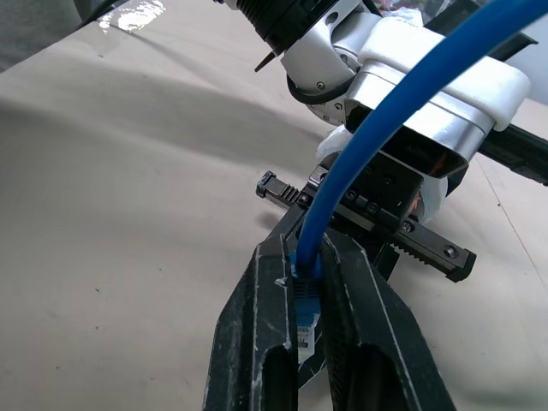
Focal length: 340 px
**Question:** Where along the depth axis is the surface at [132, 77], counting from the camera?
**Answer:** 24.5 cm

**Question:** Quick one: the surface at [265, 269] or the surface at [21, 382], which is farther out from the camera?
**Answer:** The surface at [21, 382]

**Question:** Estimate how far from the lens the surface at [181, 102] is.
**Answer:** 24.1 cm

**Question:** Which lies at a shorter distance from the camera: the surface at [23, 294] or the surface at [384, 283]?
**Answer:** The surface at [384, 283]

